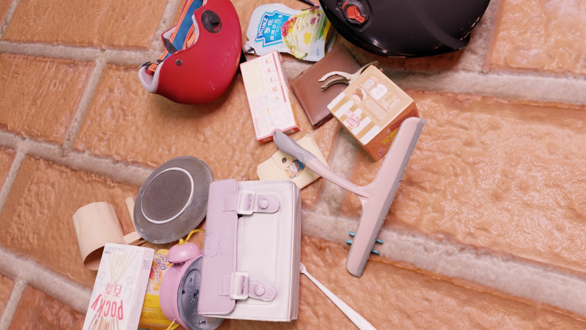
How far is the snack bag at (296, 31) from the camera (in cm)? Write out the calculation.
Edge pixels: (248, 26), (335, 36)
Real size ≈ 16.6 cm
Apparent size = √((335 - 248)² + (36 - 26)²) = 88 px
Focal length ≈ 420 px
Distance = focal length · real size / apparent size = 420 · 16.6 / 88 = 79.2 cm
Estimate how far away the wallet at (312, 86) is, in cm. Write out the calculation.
Edge pixels: (301, 106), (357, 62)
Real size ≈ 12.3 cm
Apparent size = √((357 - 301)² + (106 - 62)²) = 71 px
Distance = focal length · real size / apparent size = 420 · 12.3 / 71 = 72.8 cm
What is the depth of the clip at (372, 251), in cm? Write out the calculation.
Edge pixels: (345, 240), (379, 252)
Real size ≈ 5.4 cm
Apparent size = √((379 - 345)² + (252 - 240)²) = 36 px
Distance = focal length · real size / apparent size = 420 · 5.4 / 36 = 63.0 cm
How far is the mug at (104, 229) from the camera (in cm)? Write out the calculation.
Edge pixels: (80, 207), (97, 269)
Real size ≈ 12.4 cm
Apparent size = √((97 - 80)² + (269 - 207)²) = 64 px
Distance = focal length · real size / apparent size = 420 · 12.4 / 64 = 81.4 cm
